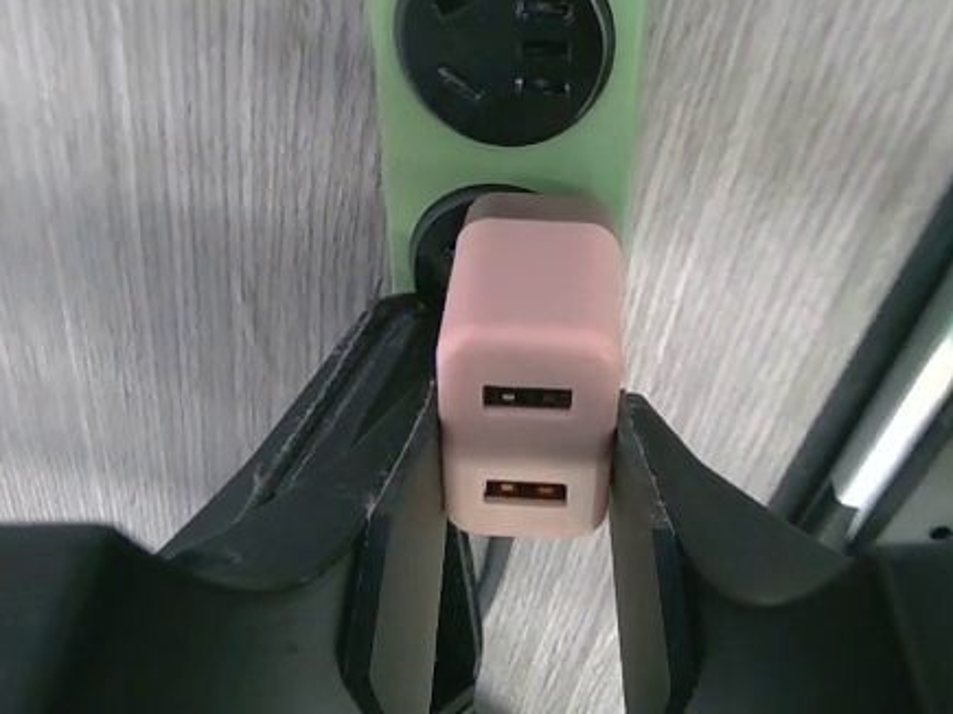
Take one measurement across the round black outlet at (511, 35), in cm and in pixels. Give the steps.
Physical size ~ 3.5 cm
Endpoints: (397, 35), (612, 35)
Apparent size = 612 - 397 = 215 px
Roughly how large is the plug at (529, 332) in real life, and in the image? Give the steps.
Physical size ~ 5.8 cm
Endpoints: (529, 196), (529, 535)
Apparent size = 535 - 196 = 339 px
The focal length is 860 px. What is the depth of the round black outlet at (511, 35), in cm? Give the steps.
Depth = focal length * physical size / apparent size = 860 * 3.5 / 215 = 14.0 cm
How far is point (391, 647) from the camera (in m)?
0.089
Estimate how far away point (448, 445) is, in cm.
13.0
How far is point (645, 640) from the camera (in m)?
0.098
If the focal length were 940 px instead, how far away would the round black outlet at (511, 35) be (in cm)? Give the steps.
Depth = focal length * physical size / apparent size = 940 * 3.5 / 215 = 15.3 cm
